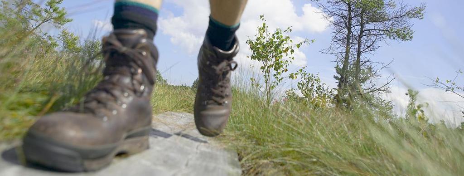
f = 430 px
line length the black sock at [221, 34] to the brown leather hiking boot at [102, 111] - 0.46 metres
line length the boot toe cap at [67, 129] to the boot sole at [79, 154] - 0.04 metres
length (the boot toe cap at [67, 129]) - 0.11 metres
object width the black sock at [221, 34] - 0.08 metres
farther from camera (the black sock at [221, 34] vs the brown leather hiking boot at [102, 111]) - the black sock
